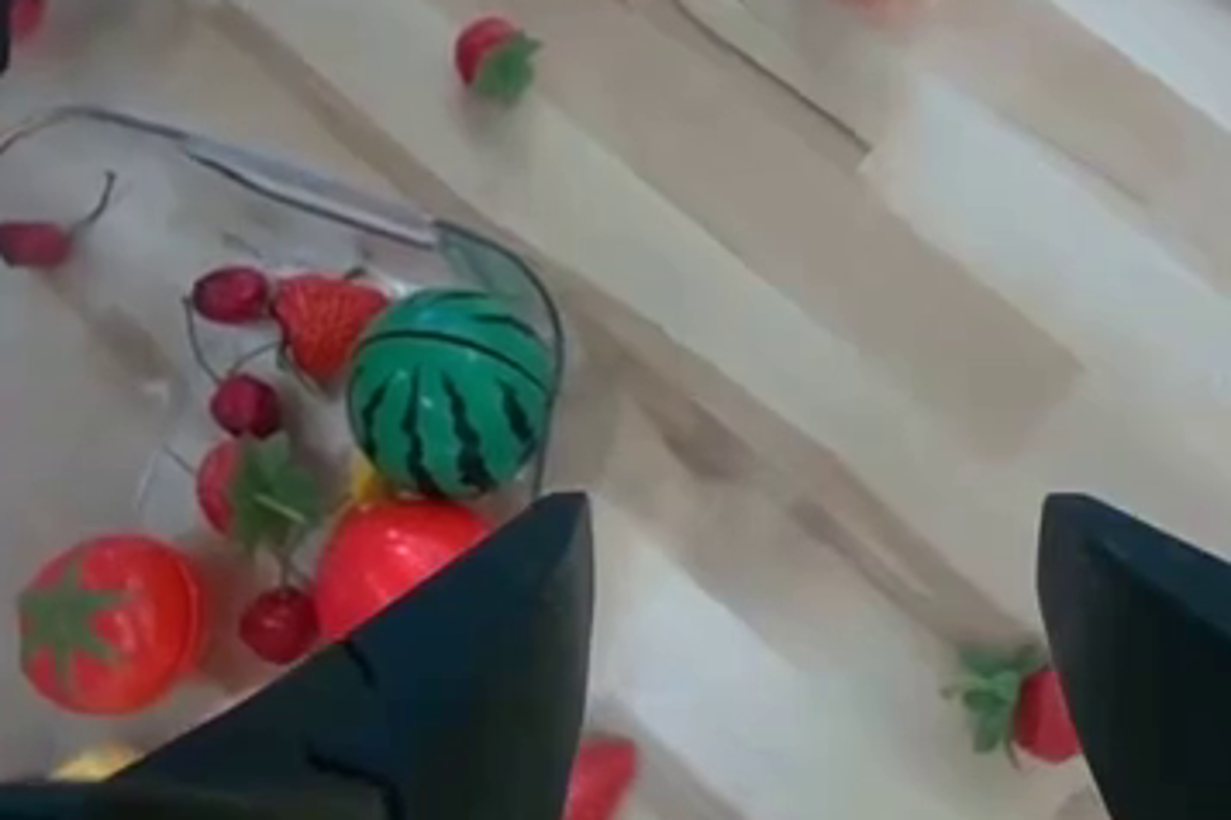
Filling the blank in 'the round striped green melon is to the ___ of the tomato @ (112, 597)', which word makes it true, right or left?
right
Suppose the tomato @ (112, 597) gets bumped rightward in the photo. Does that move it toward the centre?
yes
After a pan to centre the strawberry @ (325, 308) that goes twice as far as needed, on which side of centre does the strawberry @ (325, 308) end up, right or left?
right
